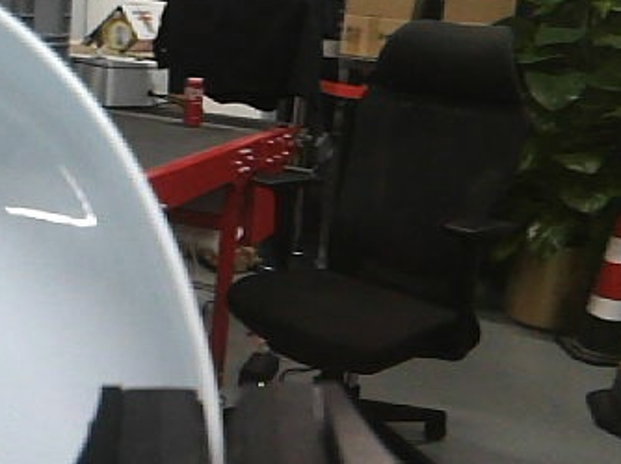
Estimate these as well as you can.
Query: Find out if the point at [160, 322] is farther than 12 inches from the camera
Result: No
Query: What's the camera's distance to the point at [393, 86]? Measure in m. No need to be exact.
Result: 2.41 meters
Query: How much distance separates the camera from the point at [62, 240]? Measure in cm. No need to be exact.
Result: 16 centimeters
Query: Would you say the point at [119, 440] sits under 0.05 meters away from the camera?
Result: No
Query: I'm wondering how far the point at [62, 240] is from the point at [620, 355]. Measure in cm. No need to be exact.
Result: 320 centimeters
